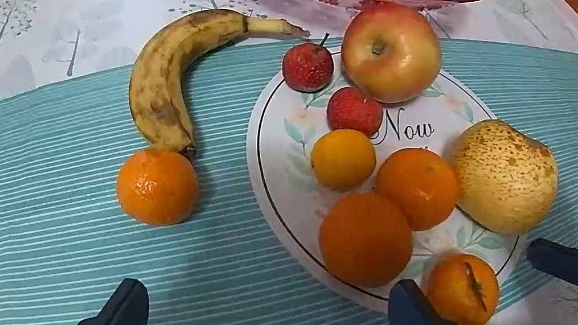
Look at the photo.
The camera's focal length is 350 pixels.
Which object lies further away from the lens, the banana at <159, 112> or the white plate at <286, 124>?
The white plate.

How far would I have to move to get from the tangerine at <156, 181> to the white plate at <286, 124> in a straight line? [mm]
95 millimetres.

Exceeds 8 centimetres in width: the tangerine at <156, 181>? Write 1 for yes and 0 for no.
0

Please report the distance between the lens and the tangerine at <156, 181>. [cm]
15.0 centimetres.

